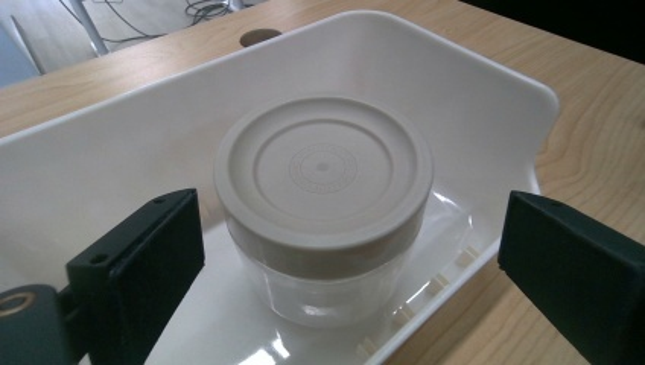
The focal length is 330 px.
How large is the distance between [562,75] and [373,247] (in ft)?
1.064

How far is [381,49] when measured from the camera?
0.653 ft

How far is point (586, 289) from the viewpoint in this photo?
0.219 ft

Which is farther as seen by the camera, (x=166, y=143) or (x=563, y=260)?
(x=166, y=143)

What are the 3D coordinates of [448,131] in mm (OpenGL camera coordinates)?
(73, 30, -192)

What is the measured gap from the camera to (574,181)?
0.744 ft

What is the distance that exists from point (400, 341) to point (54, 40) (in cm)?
210.7

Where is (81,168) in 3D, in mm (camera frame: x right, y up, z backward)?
(-108, 7, -147)

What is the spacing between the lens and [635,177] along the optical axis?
229 mm

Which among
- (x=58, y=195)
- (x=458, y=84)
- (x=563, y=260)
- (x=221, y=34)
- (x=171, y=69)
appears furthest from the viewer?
(x=221, y=34)

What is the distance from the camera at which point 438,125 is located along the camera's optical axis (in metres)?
0.196

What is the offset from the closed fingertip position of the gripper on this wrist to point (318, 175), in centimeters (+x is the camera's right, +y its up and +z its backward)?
(-1.1, 1.0, -0.6)

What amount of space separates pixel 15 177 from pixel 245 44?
0.895 ft

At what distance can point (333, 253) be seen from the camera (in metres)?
0.096

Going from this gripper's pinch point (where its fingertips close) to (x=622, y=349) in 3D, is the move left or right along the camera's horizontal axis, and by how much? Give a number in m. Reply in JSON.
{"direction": "right", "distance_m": 0.045}

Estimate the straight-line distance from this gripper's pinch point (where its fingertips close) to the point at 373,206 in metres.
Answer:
0.009

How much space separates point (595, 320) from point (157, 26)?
196.7 cm

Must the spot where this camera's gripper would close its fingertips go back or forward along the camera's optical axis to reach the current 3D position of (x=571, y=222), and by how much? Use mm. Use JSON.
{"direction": "back", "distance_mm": 42}

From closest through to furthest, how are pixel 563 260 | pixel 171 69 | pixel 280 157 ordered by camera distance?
1. pixel 563 260
2. pixel 280 157
3. pixel 171 69

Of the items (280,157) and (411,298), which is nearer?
(280,157)

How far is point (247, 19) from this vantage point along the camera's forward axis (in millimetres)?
397

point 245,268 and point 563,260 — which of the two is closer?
point 563,260

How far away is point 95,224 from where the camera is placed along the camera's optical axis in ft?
0.542

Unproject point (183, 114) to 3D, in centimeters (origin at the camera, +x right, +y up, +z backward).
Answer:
(-6.9, 3.4, -16.2)

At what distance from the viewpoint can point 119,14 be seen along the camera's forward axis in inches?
66.68

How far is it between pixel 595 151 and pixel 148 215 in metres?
0.300

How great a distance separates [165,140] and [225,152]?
6.3 cm
